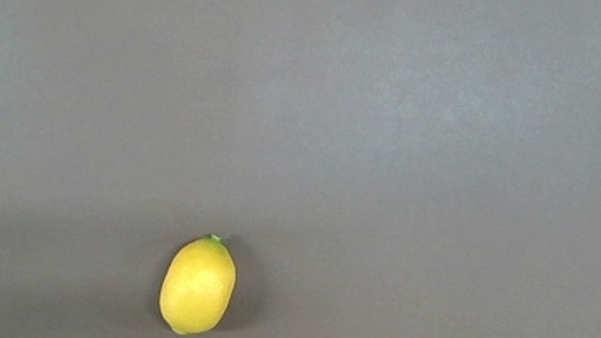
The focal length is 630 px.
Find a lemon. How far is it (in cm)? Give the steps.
Position in the image: (200, 278)
Edges: (182, 333), (215, 234)
Span in the image = √((215 - 182)² + (333 - 234)²) = 104 px
Real span ≈ 9.2 cm
Distance from the camera = focal length × real span / span in the image = 630 × 9.2 / 104 = 55.7 cm
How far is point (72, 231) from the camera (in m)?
0.600
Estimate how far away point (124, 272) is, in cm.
60.2
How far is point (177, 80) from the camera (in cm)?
58.7
